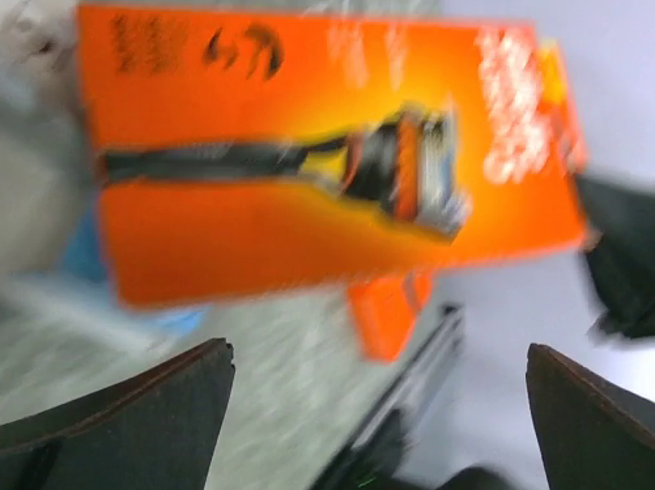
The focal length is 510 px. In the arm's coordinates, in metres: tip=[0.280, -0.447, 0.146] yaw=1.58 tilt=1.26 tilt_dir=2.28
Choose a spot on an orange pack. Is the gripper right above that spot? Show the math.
Orange pack: pixel (279, 150)
Where the gripper would land: (78, 305)
Error right in the picture ~ 0.014 m
Error up in the picture ~ 0.058 m
Picture right, in the arm's axes = (cos(yaw), sin(yaw)) = (cos(1.58), sin(1.58)) = (-0.009, 1.000)
Picture up, in the arm's axes = (-sin(yaw), cos(yaw)) = (-1.000, -0.009)
Move = error right * picture right + error up * picture up = 0.014 * (-0.009, 1.000) + 0.058 * (-1.000, -0.009) = (-0.058, 0.013) m
Goal = tip + move = (0.280, -0.447) + (-0.058, 0.013) = (0.222, -0.434) m
Length of the move = sqrt((-0.058)**2 + 0.013**2) = 0.059 m
Lined up (within 0.02 m)? 0.059 >= 0.02, so no
